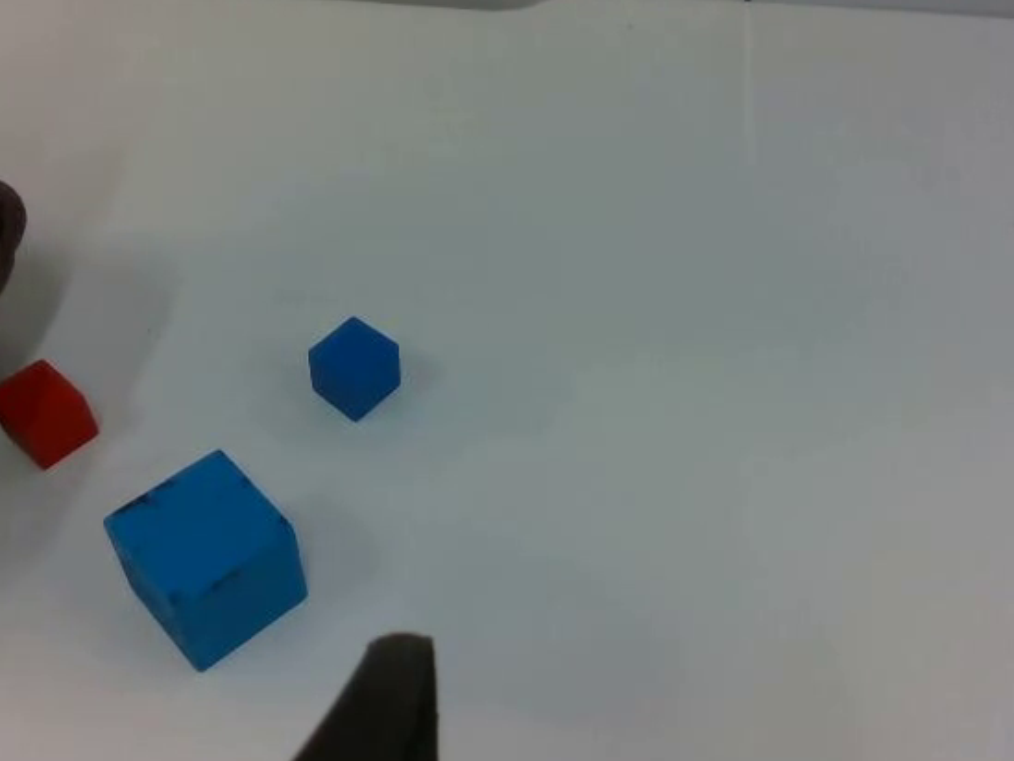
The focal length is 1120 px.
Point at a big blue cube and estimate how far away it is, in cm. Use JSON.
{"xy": [205, 558], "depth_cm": 39.4}
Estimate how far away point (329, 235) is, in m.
0.578
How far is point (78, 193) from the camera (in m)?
0.597
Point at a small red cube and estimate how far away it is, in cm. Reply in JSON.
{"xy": [43, 412], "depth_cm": 46.5}
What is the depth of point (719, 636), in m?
0.430
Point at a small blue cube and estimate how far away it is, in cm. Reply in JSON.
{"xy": [353, 368], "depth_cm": 48.2}
